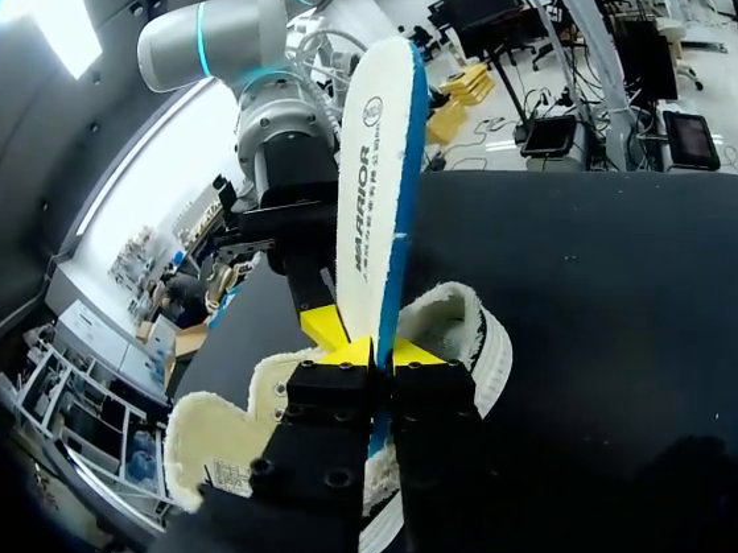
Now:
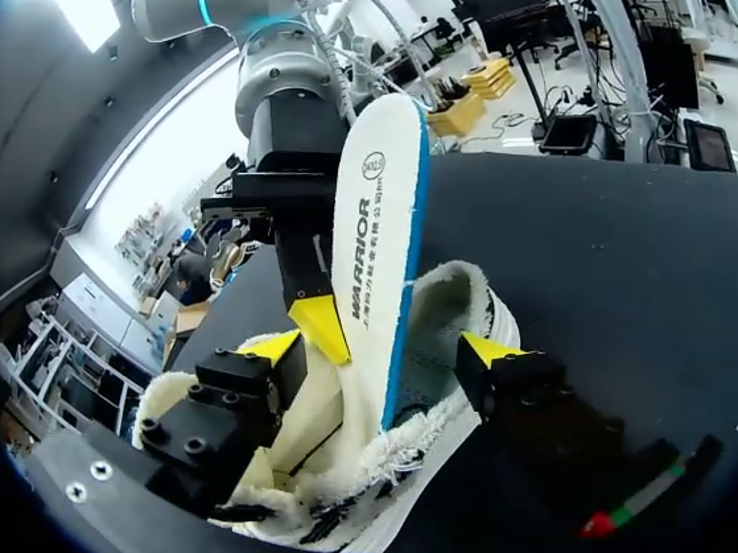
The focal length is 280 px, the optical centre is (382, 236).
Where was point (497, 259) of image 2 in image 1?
[481, 273]
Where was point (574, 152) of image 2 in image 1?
[556, 154]
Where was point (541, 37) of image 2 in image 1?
[518, 39]
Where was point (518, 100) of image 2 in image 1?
[498, 104]
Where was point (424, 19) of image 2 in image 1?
[401, 28]
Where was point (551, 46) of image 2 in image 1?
[528, 48]
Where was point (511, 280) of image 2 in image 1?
[495, 291]
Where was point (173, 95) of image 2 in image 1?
[157, 118]
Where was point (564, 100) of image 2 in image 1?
[543, 103]
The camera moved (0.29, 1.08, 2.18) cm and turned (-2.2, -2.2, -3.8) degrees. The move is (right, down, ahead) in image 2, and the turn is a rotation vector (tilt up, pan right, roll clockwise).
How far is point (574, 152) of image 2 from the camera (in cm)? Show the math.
Same point in image 1: (556, 154)
Lens distortion: too large to triangulate
Depth ~ 75.2 cm
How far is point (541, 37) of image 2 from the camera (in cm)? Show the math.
Same point in image 1: (518, 39)
Lens distortion: too large to triangulate
Depth ~ 229.3 cm
